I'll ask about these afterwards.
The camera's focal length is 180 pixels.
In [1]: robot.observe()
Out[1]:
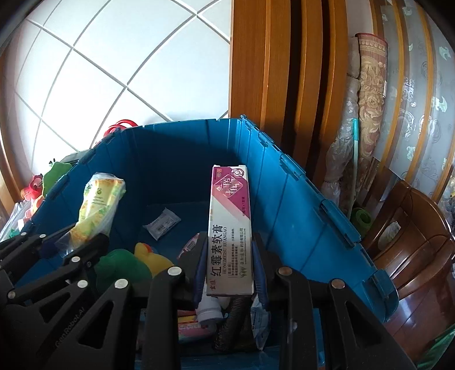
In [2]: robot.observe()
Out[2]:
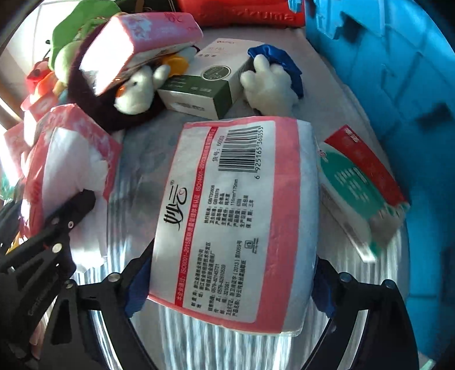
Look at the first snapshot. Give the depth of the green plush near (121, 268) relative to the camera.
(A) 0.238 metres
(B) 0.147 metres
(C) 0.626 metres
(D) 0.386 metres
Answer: A
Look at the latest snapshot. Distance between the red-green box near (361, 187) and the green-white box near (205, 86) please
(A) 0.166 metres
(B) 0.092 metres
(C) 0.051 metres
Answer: A
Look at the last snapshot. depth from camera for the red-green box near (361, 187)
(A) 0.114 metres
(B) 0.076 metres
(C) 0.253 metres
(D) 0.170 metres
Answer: A
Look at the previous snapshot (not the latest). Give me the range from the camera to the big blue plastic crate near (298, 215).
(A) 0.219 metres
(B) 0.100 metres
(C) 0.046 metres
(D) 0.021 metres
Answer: A
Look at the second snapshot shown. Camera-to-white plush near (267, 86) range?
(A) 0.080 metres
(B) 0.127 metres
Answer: B
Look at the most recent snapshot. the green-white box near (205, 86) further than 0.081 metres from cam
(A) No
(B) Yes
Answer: B
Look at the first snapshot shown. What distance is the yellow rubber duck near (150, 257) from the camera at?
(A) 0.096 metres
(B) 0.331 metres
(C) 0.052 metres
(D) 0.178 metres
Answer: B
